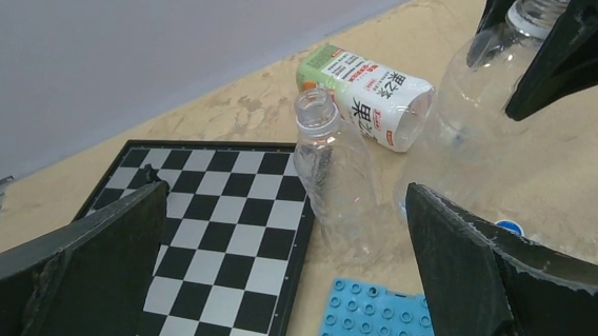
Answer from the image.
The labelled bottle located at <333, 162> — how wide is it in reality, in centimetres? Roughly 5.5 cm.
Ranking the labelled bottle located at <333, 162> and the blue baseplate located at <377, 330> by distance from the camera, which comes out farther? That's the blue baseplate.
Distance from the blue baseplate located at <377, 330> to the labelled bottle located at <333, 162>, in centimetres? 16.0 cm or so.
